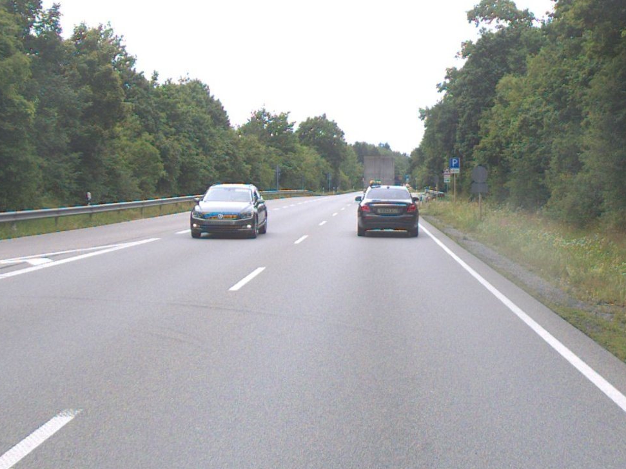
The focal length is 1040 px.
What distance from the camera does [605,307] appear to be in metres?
13.4

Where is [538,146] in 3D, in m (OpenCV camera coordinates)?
(11.47, -4.26, 52.12)

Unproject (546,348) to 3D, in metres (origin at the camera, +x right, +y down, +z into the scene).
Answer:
(2.21, 1.03, 9.78)

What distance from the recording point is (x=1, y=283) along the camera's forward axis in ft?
52.9

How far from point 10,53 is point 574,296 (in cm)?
2915

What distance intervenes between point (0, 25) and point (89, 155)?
61.3ft

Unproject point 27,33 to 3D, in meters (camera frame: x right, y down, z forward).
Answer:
(-11.74, -7.95, 43.69)

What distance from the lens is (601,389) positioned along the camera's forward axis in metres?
7.74

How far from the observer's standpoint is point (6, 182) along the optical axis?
39.3m

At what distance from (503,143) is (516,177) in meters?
4.51

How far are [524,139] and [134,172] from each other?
24.3 m

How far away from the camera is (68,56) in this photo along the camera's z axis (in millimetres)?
53077

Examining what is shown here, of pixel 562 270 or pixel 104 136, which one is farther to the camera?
pixel 104 136

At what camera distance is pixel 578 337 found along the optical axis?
10.4 metres

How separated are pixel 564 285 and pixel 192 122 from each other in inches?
2554

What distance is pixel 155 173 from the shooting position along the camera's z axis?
68.4 meters

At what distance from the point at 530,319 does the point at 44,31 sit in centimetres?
3737

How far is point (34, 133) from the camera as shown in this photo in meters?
42.9

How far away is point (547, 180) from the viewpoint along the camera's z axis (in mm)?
46093
